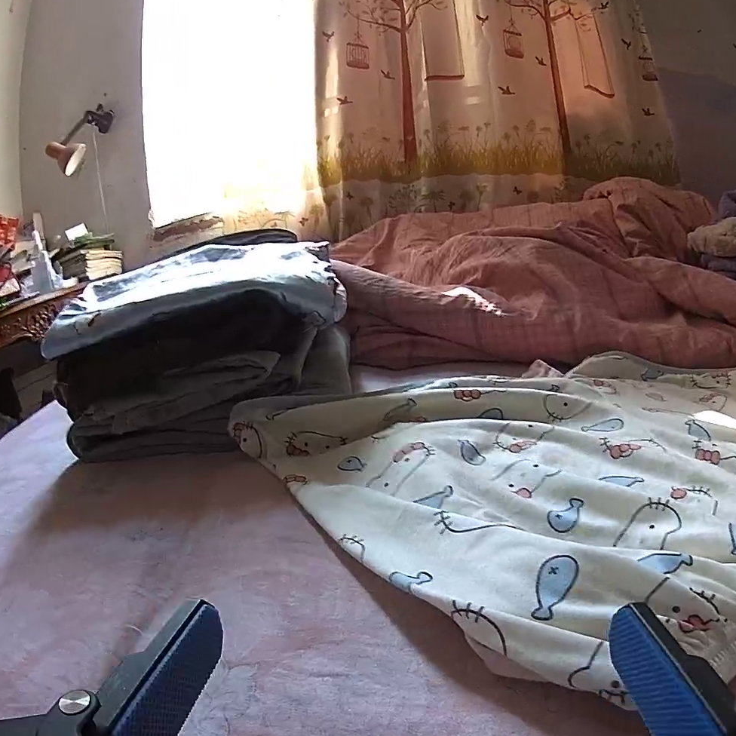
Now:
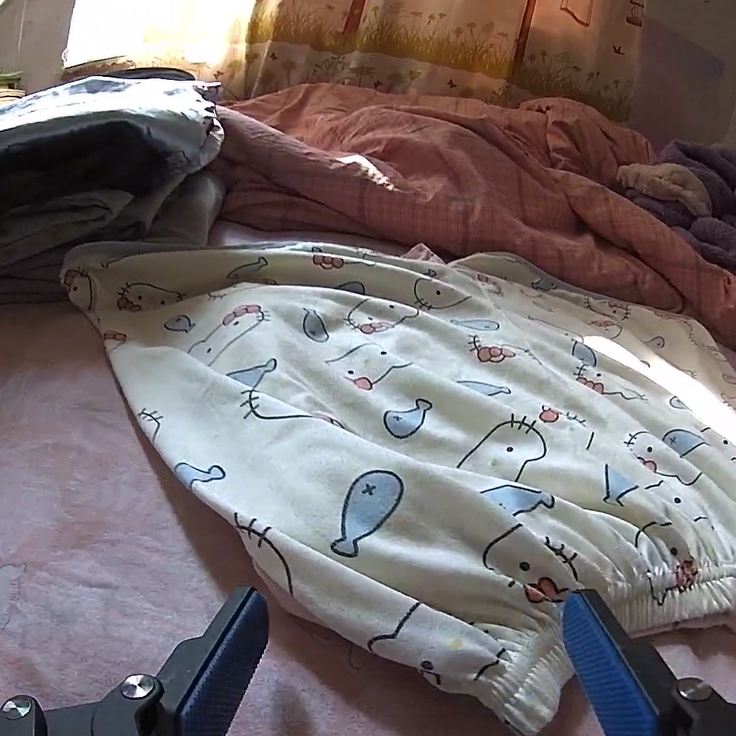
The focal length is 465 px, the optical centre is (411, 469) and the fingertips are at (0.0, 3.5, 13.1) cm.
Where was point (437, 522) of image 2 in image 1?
[607, 586]
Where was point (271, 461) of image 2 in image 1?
[471, 563]
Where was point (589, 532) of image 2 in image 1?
[723, 578]
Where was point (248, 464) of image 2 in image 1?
[452, 567]
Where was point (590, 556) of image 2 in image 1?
[727, 595]
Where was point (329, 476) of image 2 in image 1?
[522, 566]
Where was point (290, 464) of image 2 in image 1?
[487, 562]
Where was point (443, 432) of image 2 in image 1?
[597, 522]
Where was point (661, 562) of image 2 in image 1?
out of view
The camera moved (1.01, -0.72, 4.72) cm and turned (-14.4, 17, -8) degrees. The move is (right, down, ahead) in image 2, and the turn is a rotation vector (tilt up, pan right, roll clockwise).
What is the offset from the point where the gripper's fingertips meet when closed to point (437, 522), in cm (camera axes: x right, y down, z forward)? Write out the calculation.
Same point in image 1: (607, 586)
Lens distortion: too large to triangulate
Depth by eye ≈ 13.9 cm
Right of the camera = (x - centre x) × depth / focal length = (437 - 411) × 13.9 / 465 = 0.8 cm
Down from the camera = (y - centre y) × depth / focal length = (522 - 469) × 13.9 / 465 = 1.6 cm
Offset = (right, down, depth) - fingertips = (0.8, 1.6, 13.9) - (0.0, 3.5, 13.1) = (0.8, -1.9, 0.8) cm
Between the fingers? maybe
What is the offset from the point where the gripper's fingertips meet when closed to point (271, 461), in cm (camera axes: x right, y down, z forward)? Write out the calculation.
Same point in image 1: (471, 563)
Lens distortion: too large to triangulate
Depth by eye ≈ 15.6 cm
Right of the camera ≈ -4.9 cm
Down from the camera ≈ -0.3 cm
Offset = (right, down, depth) - fingertips = (-4.9, -0.3, 15.6) - (0.0, 3.5, 13.1) = (-4.9, -3.8, 2.5) cm
Between the fingers? no
